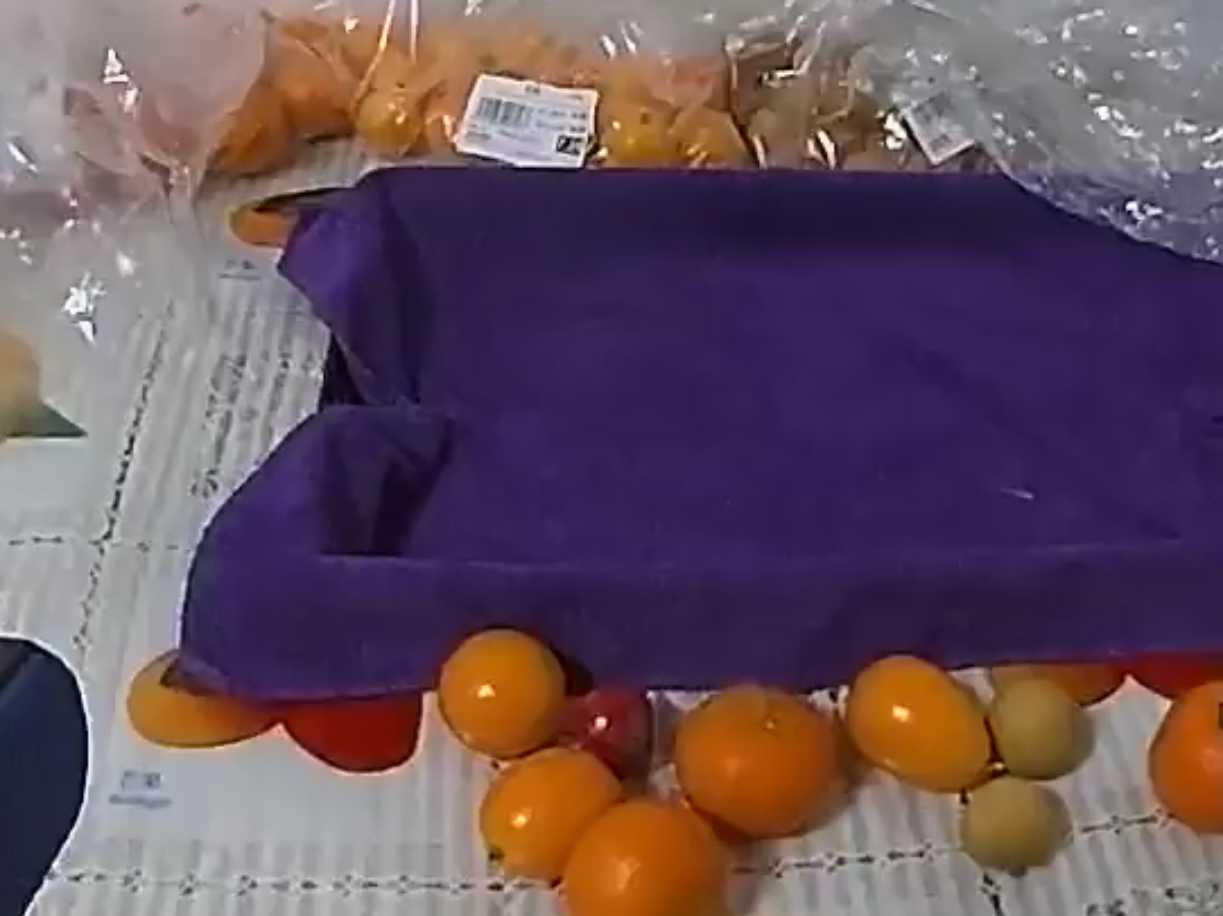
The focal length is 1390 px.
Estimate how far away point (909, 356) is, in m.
0.504
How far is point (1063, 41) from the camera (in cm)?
57.4
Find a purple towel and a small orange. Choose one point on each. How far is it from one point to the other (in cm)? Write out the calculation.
Purple towel: pixel (679, 426), depth ~ 47.0 cm
Small orange: pixel (753, 754), depth ~ 33.2 cm
Offset across the image ~ 6.9 cm
Depth offset = 47.0 - 33.2 = 13.8 cm
Distance = sqrt(offset across the image**2 + depth offset**2) = sqrt(6.9**2 + 13.8**2) = 15.4 cm
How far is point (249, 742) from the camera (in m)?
0.354
